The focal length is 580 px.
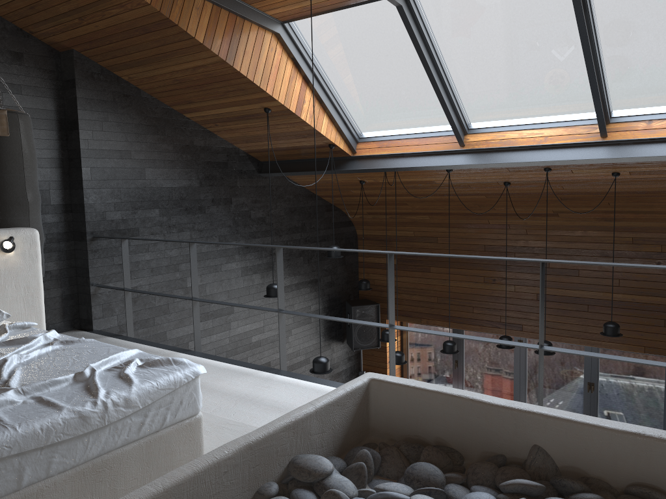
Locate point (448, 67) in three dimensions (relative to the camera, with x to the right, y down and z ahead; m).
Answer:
(1.06, -1.66, 5.27)

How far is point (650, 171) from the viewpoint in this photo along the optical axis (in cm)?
541

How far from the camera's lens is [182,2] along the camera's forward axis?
452cm

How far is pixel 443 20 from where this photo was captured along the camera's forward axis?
16.0 ft

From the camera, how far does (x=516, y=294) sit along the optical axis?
7.82 metres

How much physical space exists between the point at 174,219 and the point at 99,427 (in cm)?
452

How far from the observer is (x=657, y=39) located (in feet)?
14.2

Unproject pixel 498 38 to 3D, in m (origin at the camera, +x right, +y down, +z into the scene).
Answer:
(1.38, -1.75, 4.82)

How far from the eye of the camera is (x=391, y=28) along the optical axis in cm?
515

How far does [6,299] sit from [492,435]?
3.04 metres

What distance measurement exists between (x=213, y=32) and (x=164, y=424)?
361 centimetres

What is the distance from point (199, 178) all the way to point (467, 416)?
201 inches

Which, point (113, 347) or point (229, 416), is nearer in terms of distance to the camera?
point (113, 347)

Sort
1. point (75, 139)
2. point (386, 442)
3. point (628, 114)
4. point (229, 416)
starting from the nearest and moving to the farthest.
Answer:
1. point (386, 442)
2. point (229, 416)
3. point (628, 114)
4. point (75, 139)

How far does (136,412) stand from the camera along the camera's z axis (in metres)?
2.06

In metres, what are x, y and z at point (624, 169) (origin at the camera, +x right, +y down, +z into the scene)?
(2.77, -0.75, 5.47)

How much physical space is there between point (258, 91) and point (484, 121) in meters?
2.22

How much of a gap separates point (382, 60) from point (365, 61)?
7.2 inches

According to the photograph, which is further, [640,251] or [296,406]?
[640,251]

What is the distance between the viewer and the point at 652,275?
6.83 metres

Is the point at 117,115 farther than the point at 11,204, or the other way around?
the point at 117,115

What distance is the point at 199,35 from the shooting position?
467 cm

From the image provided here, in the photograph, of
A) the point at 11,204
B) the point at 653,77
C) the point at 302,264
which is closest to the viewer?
the point at 11,204
